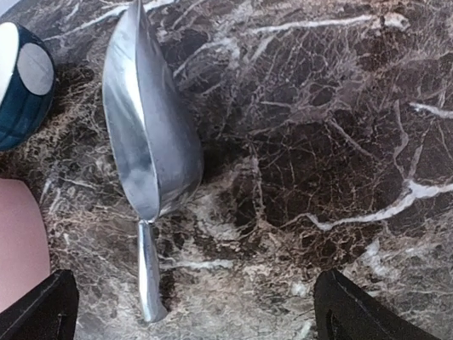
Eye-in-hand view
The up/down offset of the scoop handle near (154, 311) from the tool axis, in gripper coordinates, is 7 cm down.
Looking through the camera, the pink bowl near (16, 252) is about 18 cm away.
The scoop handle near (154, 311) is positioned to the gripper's left.
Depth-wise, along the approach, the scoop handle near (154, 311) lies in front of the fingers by 3 cm.
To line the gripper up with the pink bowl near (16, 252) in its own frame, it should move 14 cm to the left and 7 cm down.
